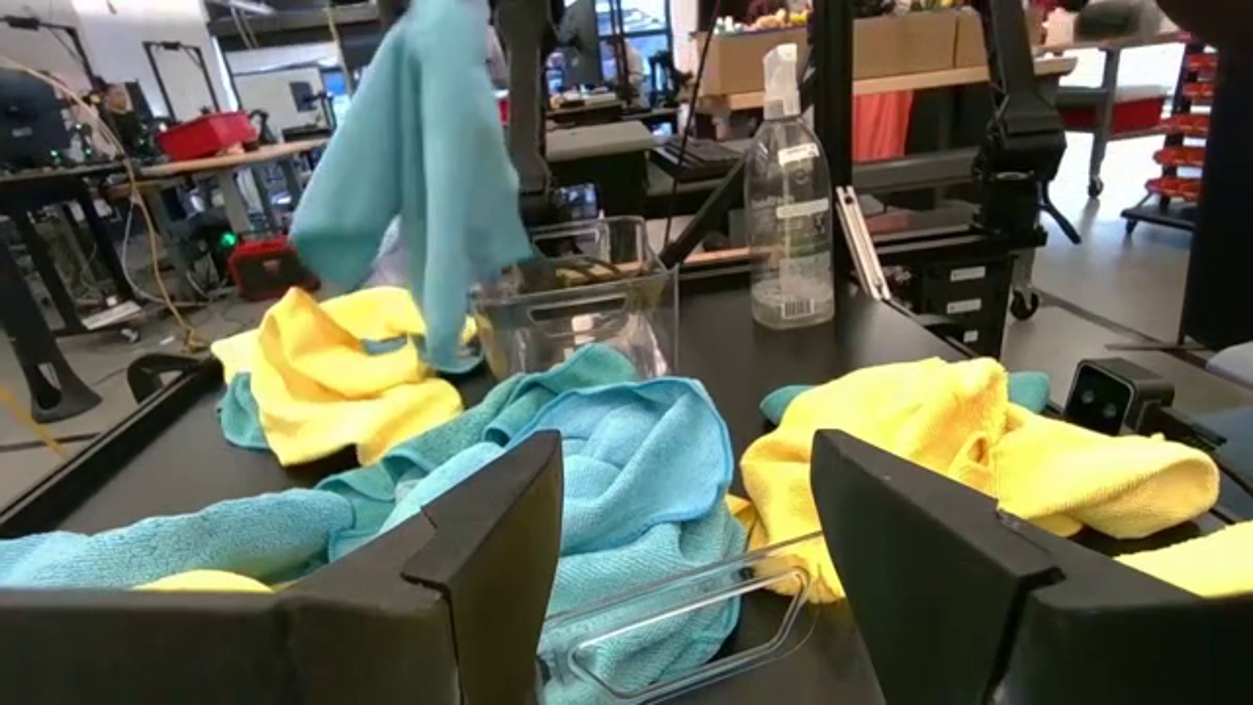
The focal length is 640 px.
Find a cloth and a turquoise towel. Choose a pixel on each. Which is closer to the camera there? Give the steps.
Cloth: at (451, 206), depth: about 47.8 cm
Turquoise towel: at (255, 537), depth: about 31.8 cm
Compare the depths: 31.8 < 47.8
Answer: turquoise towel
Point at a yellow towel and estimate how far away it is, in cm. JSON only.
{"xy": [1067, 476], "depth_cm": 31.5}
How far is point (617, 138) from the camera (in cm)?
119.3
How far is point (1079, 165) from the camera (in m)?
4.180
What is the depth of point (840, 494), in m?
0.094
